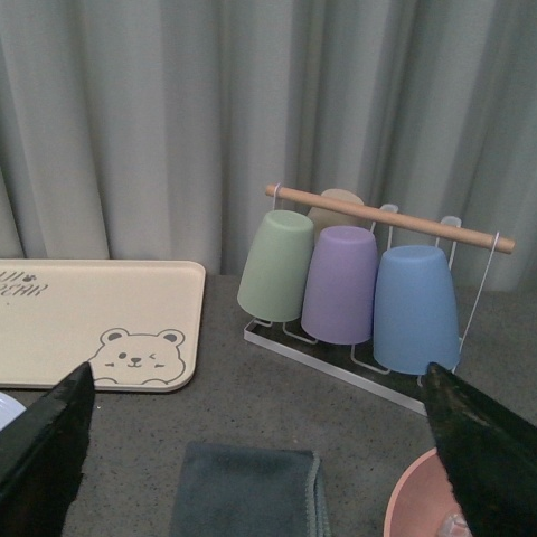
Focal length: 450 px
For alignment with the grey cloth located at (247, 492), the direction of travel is right.
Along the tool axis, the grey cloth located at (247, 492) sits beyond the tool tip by 14.9 centimeters.
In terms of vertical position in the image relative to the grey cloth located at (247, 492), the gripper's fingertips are further up.
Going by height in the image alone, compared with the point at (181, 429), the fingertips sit higher.
